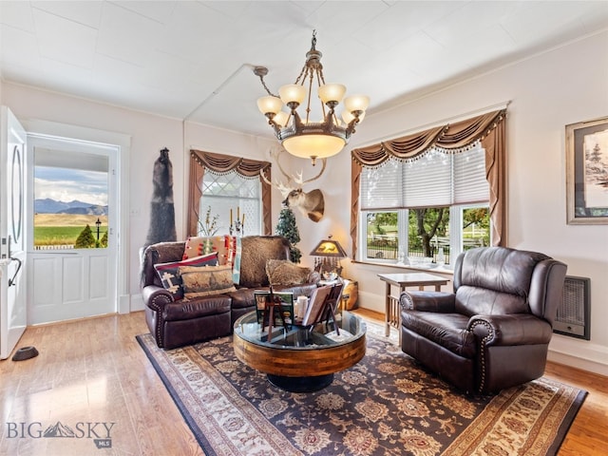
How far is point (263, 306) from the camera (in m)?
2.305
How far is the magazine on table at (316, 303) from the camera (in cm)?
229.1
